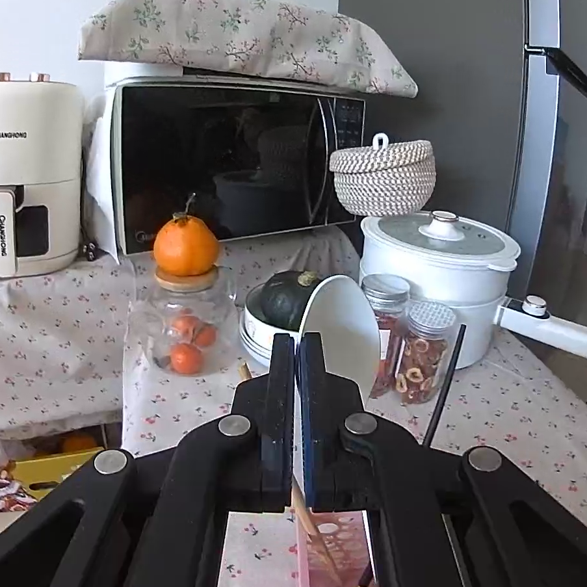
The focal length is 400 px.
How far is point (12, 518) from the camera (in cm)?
44.8
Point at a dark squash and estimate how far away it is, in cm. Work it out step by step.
Location: (286, 293)
Edges: (272, 324), (298, 271)
Size in pixels = √((298 - 272)² + (324 - 271)²) = 59 px
Physical size ≈ 8.2 cm
Distance = focal length × physical size / size in pixels = 400 × 8.2 / 59 = 55.6 cm
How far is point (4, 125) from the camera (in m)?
0.42
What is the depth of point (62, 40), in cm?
63.0
